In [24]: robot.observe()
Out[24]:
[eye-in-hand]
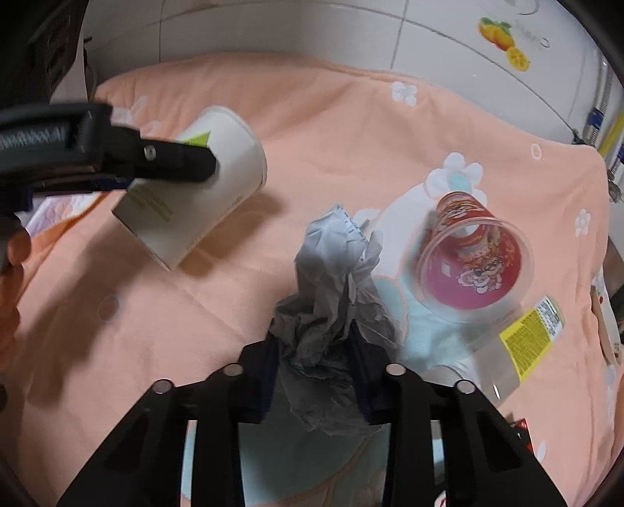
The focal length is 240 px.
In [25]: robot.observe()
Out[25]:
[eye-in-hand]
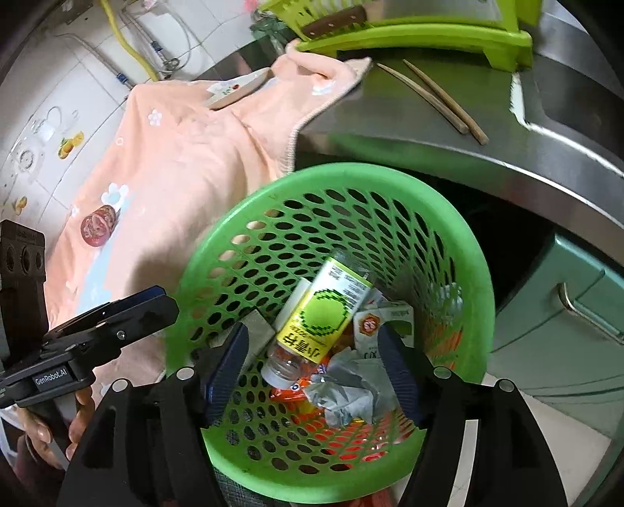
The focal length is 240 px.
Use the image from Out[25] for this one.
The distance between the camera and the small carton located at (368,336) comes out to 23.3 cm.
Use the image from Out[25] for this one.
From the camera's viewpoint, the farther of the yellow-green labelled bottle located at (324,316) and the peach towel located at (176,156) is the peach towel.
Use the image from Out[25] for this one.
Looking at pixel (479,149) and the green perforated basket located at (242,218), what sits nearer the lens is pixel (479,149).
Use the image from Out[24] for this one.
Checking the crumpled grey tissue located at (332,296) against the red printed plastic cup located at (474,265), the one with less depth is the crumpled grey tissue.
